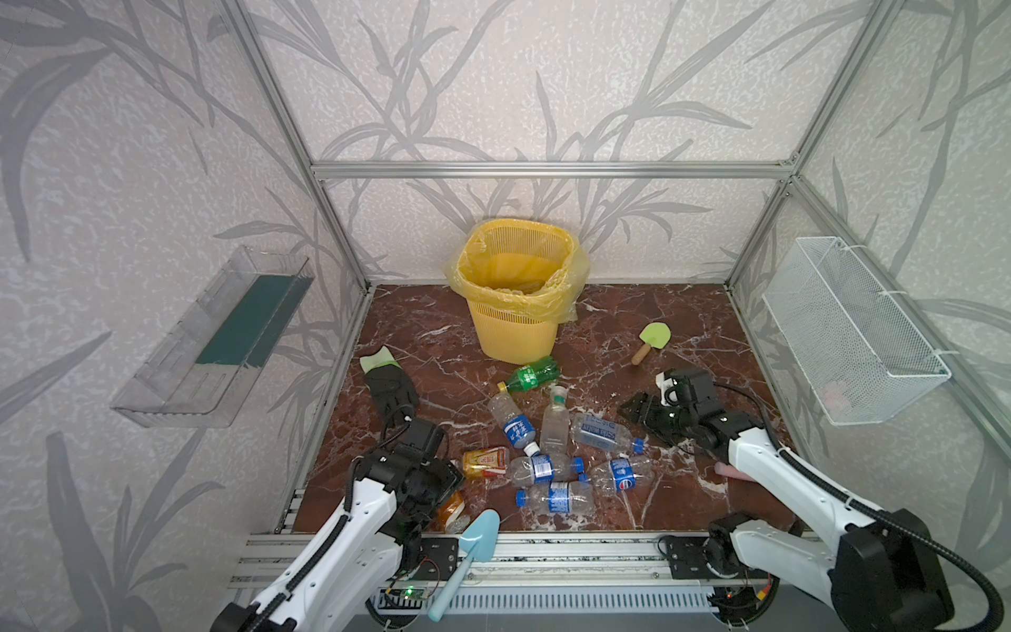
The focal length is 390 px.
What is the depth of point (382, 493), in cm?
54.0
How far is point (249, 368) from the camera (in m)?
0.615
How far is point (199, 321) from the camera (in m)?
0.670
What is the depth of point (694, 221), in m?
1.125
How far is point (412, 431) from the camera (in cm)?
66.7
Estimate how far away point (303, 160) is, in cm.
92.6
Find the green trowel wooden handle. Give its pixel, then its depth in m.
(657, 334), 1.107 m
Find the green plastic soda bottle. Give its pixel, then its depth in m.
(545, 370), 0.973 m
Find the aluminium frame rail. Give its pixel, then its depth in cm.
(321, 170), 96.1 cm
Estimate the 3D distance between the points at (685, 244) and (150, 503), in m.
1.308
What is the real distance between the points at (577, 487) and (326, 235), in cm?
93.1
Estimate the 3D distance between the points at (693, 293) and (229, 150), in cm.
121.6
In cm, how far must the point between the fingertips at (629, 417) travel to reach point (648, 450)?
10.6
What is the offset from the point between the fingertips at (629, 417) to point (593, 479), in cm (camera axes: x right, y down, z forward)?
-8.5, 12.4, -2.6
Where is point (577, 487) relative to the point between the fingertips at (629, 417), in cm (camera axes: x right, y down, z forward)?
-11.9, 14.0, -3.3
